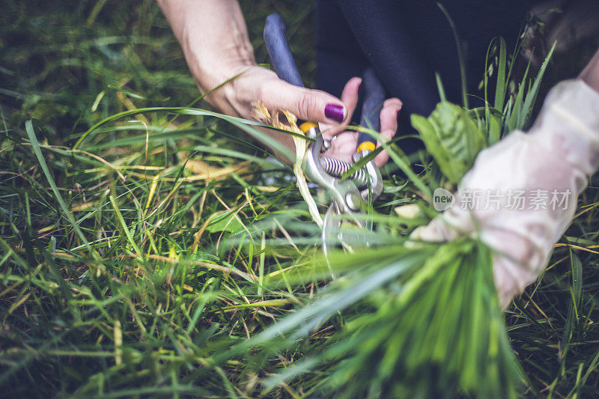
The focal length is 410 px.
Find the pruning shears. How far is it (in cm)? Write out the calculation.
Pixel: (314, 157)
Edges: (275, 13), (365, 224)
Size in the image = sqrt((365 - 275)**2 + (224 - 13)**2) = 229 px
Actual size ~ 17.0 cm
Distance = focal length * actual size / size in the image = 410 * 17.0 / 229 = 30.4 cm
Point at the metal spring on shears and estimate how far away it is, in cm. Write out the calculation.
Pixel: (342, 168)
Edges: (320, 159), (368, 182)
Size in the image = sqrt((368 - 320)**2 + (182 - 159)**2) = 53 px
Actual size ~ 3.8 cm
Distance = focal length * actual size / size in the image = 410 * 3.8 / 53 = 29.4 cm
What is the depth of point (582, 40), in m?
0.36
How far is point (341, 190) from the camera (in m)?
0.28
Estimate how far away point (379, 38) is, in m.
0.33
